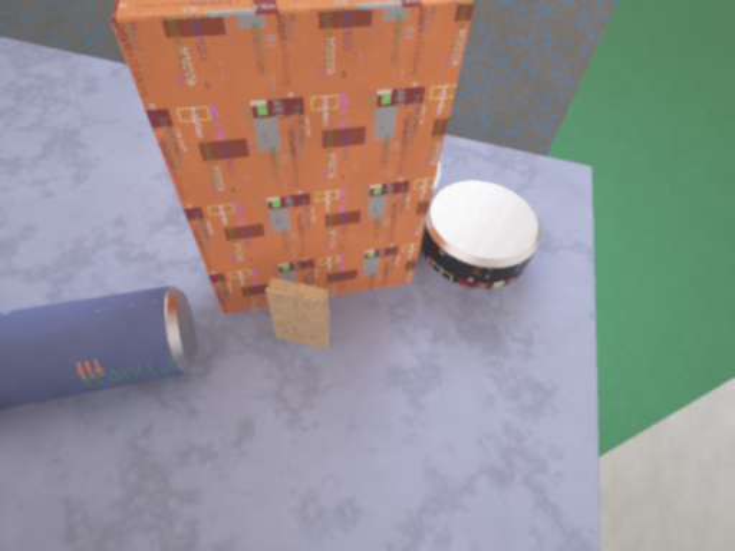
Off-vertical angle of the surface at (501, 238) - 90°
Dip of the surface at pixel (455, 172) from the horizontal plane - 0°
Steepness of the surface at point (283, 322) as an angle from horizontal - 90°
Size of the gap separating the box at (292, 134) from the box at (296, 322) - 17 millimeters
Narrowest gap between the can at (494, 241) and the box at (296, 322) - 93 millimeters
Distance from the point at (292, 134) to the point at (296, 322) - 115 millimeters
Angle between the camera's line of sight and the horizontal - 53°
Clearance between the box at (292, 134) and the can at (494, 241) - 15 millimeters
